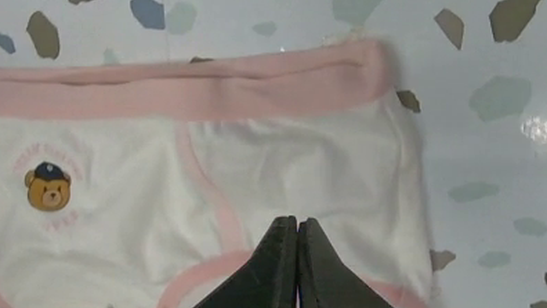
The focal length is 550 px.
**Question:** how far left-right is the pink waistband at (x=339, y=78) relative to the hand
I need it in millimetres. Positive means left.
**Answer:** -14

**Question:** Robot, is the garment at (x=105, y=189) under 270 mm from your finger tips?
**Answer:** Yes.

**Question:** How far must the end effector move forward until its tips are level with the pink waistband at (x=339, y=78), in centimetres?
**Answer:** 6.4

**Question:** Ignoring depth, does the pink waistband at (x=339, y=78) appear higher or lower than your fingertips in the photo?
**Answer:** Higher.

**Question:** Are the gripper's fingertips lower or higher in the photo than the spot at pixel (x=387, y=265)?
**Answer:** Higher.

